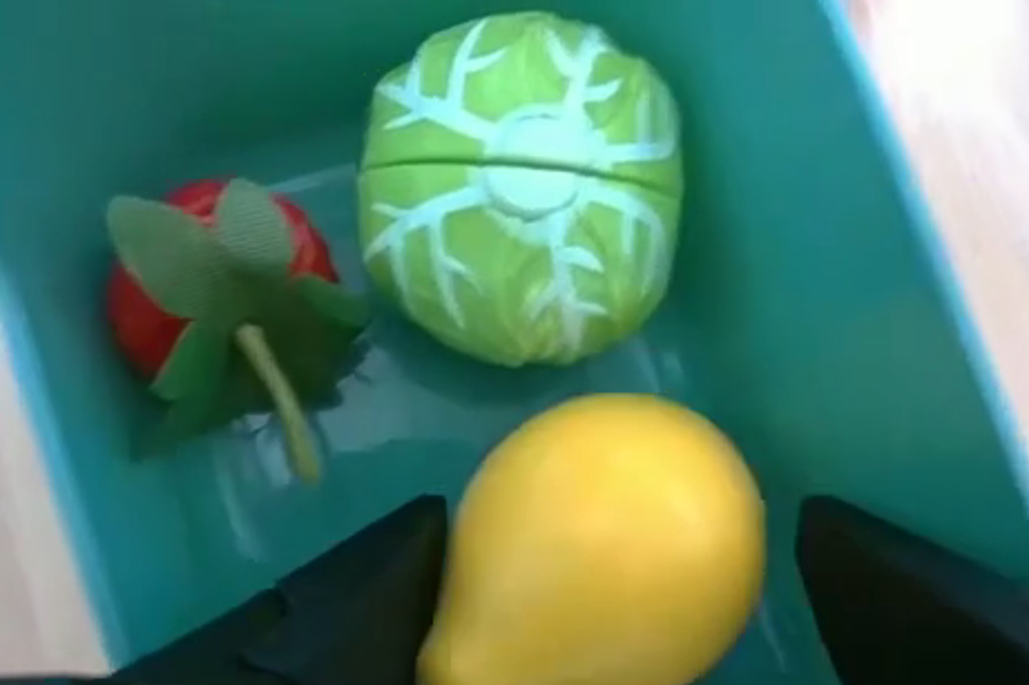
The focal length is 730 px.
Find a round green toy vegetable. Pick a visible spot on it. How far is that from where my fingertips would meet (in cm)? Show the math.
Where the fingertips would meet: at (631, 535), depth ≈ 11.0 cm
Round green toy vegetable: at (521, 170), depth ≈ 9.3 cm
Forward = object depth - fingertip depth = 9.3 - 11.0 = -1.7 cm
Right of the fingertips ≈ -1.6 cm
Down from the fingertips ≈ -5.0 cm
Total distance = sqrt(forward^2 + right^2 + down^2) = sqrt((-1.7)^2 + (-1.6)^2 + (-5.0)^2) = 5.5 cm
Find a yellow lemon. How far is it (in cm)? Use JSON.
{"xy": [606, 547], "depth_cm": 8.7}
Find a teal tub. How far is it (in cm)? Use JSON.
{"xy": [34, 108], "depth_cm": 8.5}
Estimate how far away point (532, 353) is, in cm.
10.3
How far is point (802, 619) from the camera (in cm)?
12.7
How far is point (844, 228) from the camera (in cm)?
9.2
